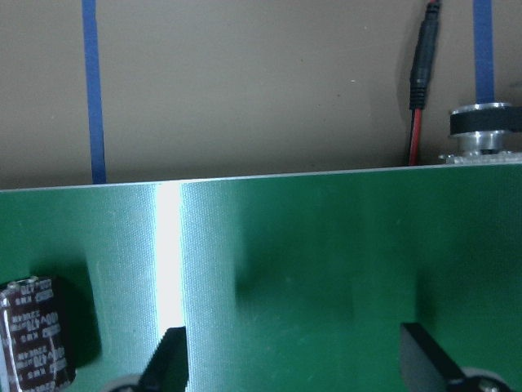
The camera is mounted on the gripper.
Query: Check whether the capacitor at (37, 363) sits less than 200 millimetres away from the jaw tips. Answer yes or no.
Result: yes
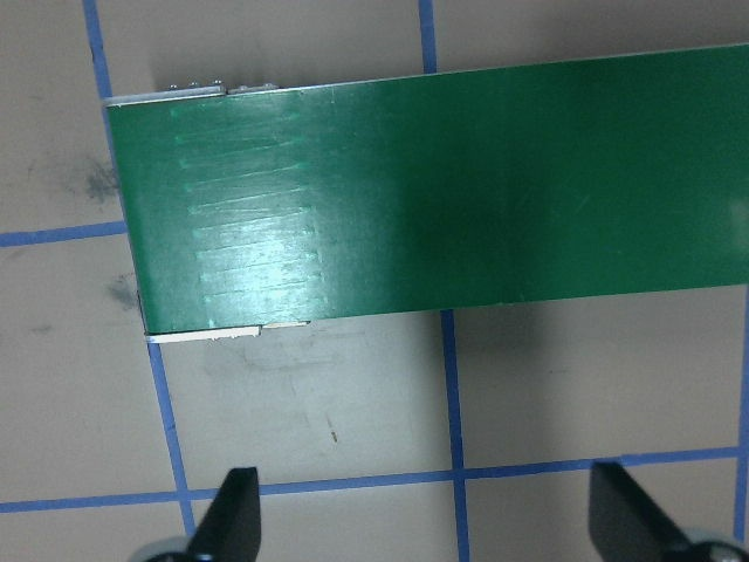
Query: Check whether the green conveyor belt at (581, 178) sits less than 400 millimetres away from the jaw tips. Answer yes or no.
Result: yes
